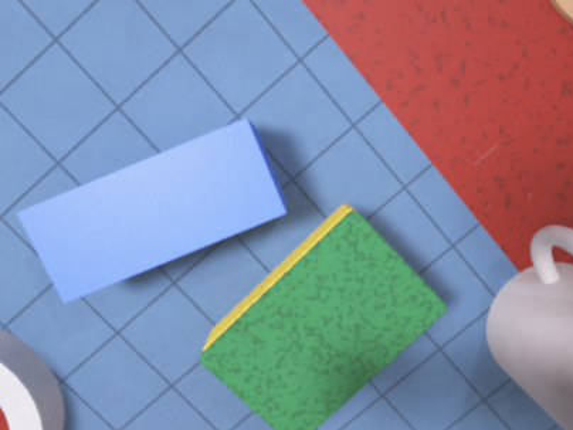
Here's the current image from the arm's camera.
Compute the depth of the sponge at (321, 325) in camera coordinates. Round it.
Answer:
The sponge at (321, 325) sits about 22 cm away.
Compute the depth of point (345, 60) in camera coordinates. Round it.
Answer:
Point (345, 60) sits about 24 cm away.
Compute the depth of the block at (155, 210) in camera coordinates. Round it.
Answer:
The block at (155, 210) sits about 20 cm away.
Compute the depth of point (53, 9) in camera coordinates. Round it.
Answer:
Point (53, 9) sits about 24 cm away.
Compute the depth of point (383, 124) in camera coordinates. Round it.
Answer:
Point (383, 124) sits about 24 cm away.
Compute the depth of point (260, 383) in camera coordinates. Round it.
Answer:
Point (260, 383) sits about 23 cm away.
